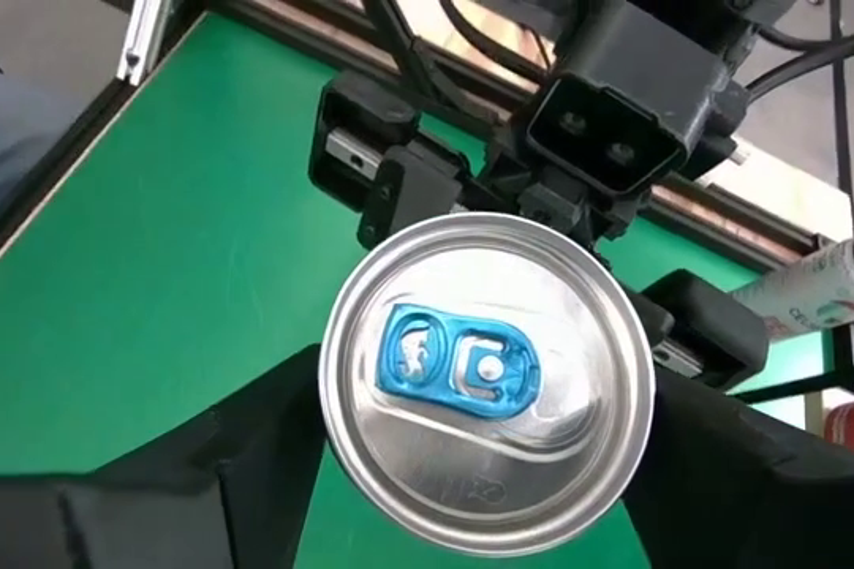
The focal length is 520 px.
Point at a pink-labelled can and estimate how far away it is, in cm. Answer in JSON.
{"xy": [851, 283], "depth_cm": 35.9}
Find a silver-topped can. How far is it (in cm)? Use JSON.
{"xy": [489, 378], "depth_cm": 7.9}
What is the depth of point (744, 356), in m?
0.172
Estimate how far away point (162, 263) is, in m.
0.379
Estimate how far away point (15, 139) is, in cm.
49.4
